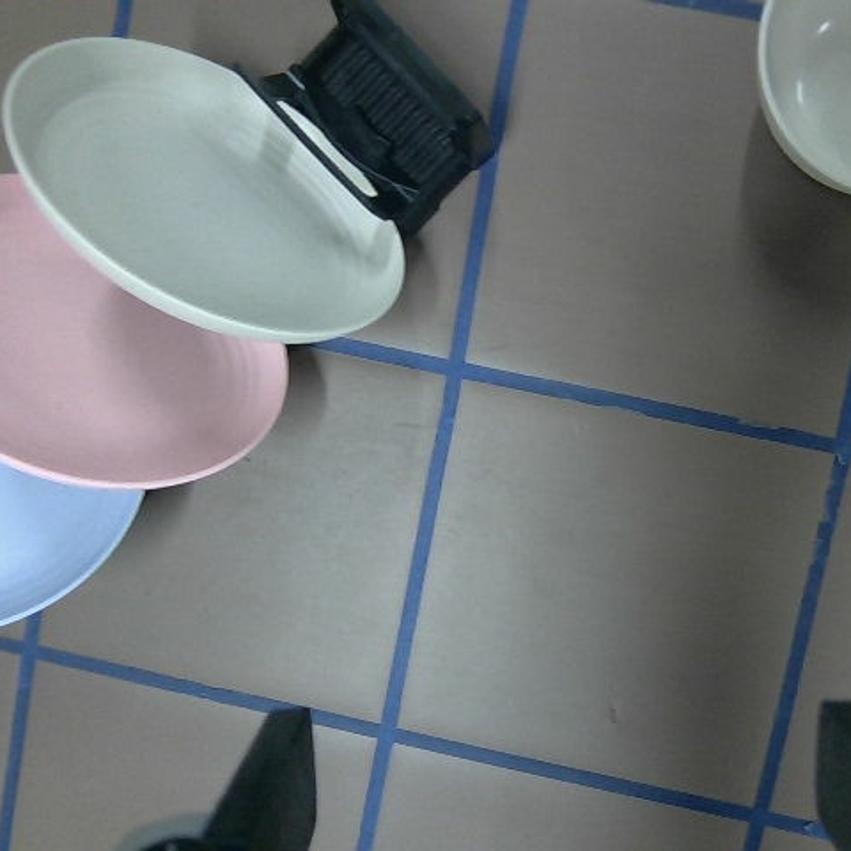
* **end effector tip to the blue plate at (13, 539) distance:** 44 cm
